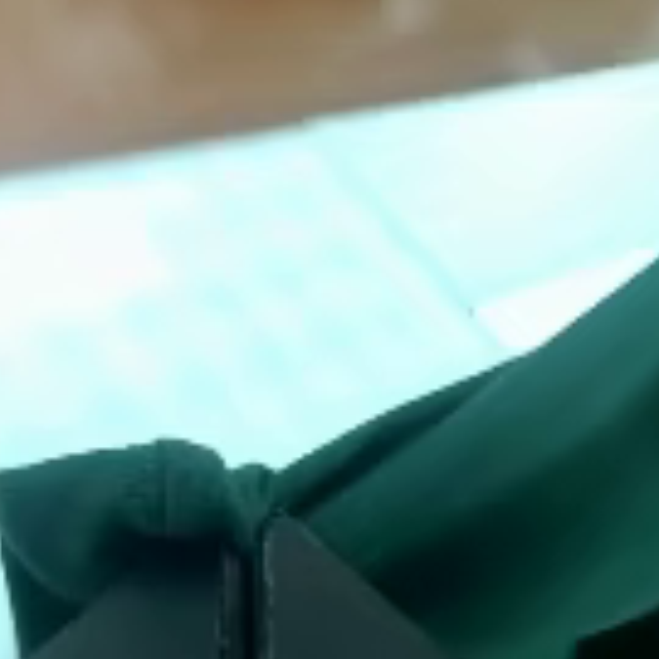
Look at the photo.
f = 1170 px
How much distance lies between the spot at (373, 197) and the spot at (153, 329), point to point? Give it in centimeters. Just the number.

33.1

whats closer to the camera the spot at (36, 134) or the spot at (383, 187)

spot at (36, 134)

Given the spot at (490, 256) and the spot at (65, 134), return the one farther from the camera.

spot at (490, 256)

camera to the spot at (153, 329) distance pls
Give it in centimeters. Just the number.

89.0

